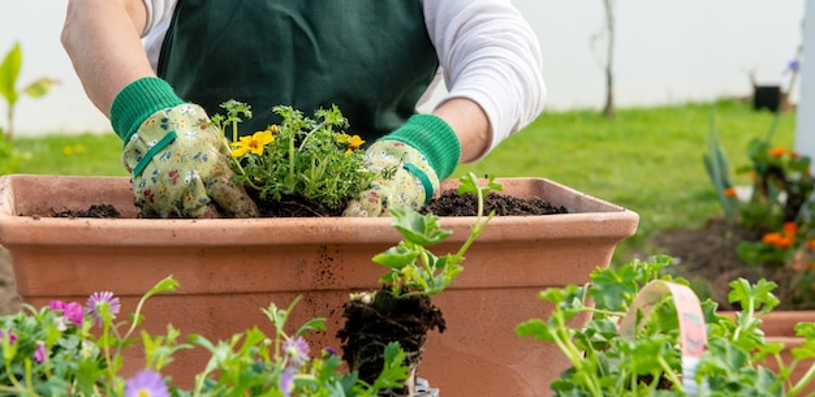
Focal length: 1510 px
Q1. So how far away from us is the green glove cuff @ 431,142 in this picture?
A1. 1.70 m.

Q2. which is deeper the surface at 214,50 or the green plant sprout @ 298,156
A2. The surface at 214,50.

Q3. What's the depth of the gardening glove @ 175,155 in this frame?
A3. 1.57 m.

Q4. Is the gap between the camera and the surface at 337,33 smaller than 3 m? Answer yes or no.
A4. Yes.

